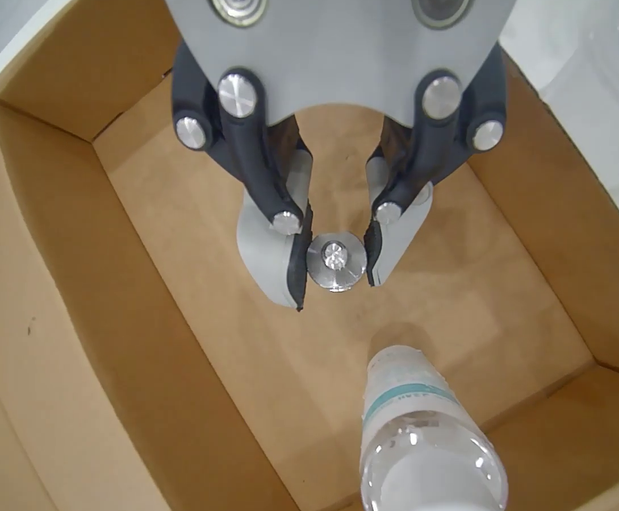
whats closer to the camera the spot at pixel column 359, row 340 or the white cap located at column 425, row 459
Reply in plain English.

From the camera's viewpoint, the closer of the spot at pixel column 359, row 340 and the white cap located at column 425, row 459 is the white cap located at column 425, row 459.

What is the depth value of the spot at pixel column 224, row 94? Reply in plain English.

From the viewpoint of this photo, the spot at pixel column 224, row 94 is 0.060 metres away.

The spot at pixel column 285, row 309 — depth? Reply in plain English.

Measured from the camera, the spot at pixel column 285, row 309 is 0.170 metres away.

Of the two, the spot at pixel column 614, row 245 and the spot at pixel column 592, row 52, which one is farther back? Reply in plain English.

Given the spot at pixel column 614, row 245 and the spot at pixel column 592, row 52, the farther one from the lens is the spot at pixel column 592, row 52.

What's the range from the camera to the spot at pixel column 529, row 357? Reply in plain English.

Seen from the camera, the spot at pixel column 529, row 357 lies at a depth of 0.139 metres.

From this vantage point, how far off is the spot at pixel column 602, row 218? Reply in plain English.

The z-distance from the camera to the spot at pixel column 602, row 218 is 0.088 metres.

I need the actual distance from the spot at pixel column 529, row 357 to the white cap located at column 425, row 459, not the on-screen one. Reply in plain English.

The real-world distance between the spot at pixel column 529, row 357 and the white cap located at column 425, row 459 is approximately 0.127 metres.

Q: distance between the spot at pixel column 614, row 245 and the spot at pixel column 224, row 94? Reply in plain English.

The distance separating the spot at pixel column 614, row 245 and the spot at pixel column 224, row 94 is roughly 0.139 metres.

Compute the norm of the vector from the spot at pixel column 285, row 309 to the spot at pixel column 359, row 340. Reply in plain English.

Between the spot at pixel column 285, row 309 and the spot at pixel column 359, row 340, the distance is 0.050 metres.

